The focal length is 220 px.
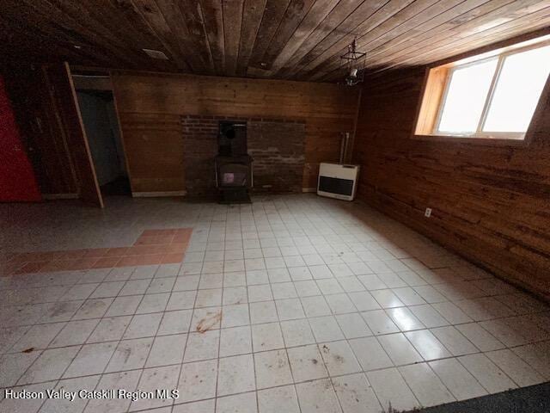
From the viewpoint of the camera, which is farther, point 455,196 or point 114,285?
point 455,196

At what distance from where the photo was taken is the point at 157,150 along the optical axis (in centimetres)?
416

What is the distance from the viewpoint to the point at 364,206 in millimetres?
4121

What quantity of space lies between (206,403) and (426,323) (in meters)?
1.59

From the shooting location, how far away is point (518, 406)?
115 cm

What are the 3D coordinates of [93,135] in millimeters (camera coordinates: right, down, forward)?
(-4125, -1609, 4945)

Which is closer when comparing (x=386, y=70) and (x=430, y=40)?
(x=430, y=40)

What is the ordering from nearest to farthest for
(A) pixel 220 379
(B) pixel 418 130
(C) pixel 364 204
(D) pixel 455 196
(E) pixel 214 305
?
1. (A) pixel 220 379
2. (E) pixel 214 305
3. (D) pixel 455 196
4. (B) pixel 418 130
5. (C) pixel 364 204

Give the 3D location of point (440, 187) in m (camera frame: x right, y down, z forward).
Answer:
(2.10, -0.25, 2.77)

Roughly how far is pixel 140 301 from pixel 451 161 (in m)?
3.58

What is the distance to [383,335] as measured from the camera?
1.54m

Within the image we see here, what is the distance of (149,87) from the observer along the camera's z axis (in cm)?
384

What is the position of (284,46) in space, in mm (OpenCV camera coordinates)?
(111, -1799, 2445)

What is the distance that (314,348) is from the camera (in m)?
1.44

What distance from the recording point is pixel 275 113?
14.4 feet

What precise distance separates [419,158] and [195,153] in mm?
3817

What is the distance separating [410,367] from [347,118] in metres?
4.43

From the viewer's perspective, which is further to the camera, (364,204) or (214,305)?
(364,204)

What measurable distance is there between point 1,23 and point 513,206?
16.9 feet

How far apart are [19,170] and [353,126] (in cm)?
612

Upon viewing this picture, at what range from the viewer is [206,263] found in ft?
7.51

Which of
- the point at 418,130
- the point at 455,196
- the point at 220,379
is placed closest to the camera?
the point at 220,379

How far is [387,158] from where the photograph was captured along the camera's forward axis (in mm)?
3719
